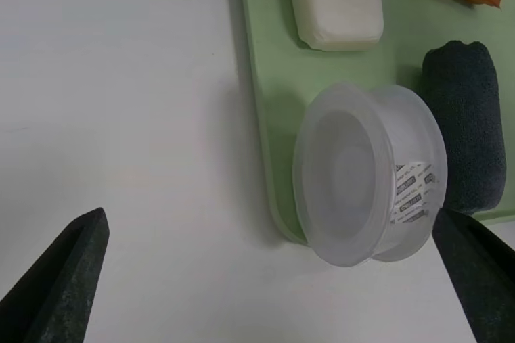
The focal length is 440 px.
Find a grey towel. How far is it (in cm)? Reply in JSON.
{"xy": [456, 90], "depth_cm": 30.1}
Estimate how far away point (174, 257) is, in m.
0.281
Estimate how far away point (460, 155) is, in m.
0.303
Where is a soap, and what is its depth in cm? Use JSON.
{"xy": [339, 16], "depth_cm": 29.1}
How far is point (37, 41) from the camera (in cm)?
25.9
